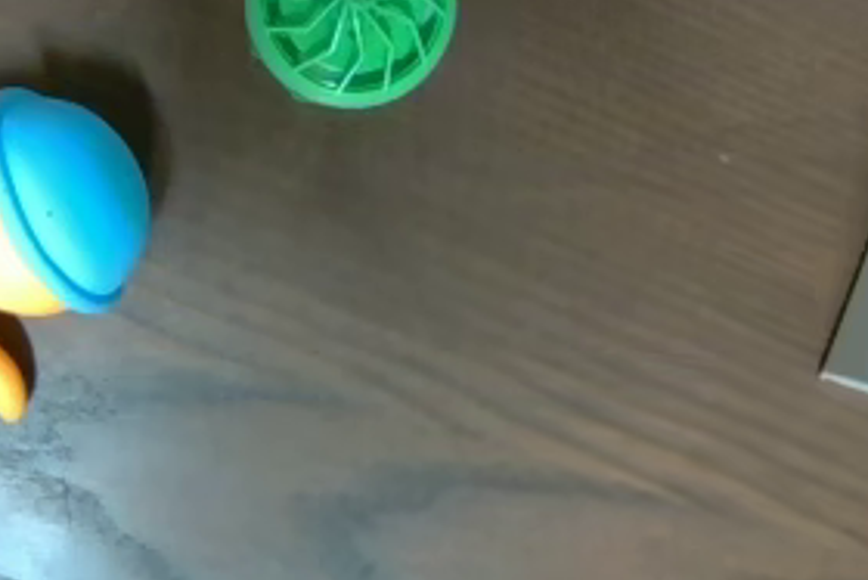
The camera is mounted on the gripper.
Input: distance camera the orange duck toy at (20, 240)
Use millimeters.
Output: 213 millimeters
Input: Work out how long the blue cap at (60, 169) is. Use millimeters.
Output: 50 millimeters
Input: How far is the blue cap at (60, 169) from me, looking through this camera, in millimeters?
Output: 216 millimeters
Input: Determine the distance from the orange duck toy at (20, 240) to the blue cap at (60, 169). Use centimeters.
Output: 1.8 centimeters
